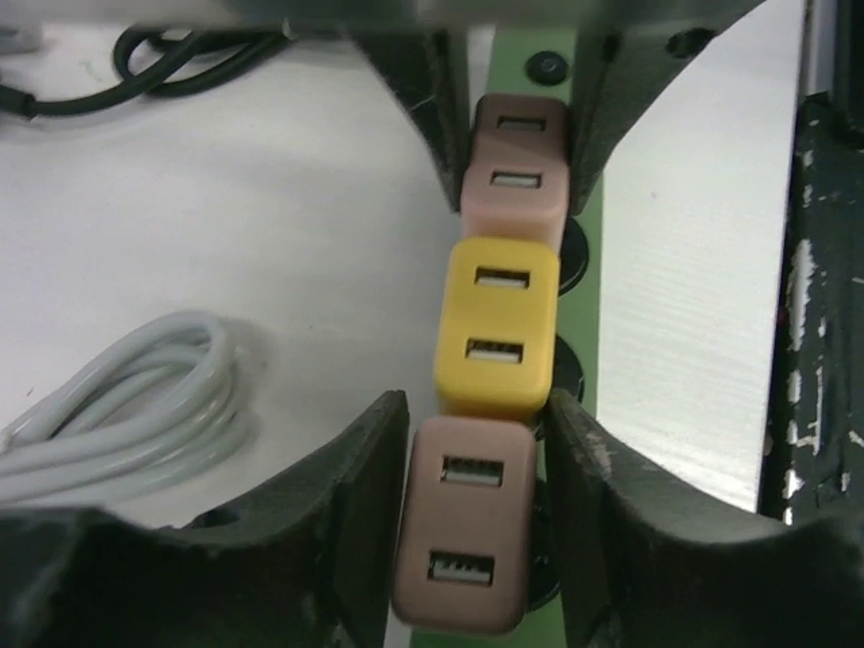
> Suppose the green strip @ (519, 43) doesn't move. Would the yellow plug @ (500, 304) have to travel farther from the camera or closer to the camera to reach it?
Farther
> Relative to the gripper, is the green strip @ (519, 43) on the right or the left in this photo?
Right
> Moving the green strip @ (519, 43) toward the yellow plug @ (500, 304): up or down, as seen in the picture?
Down
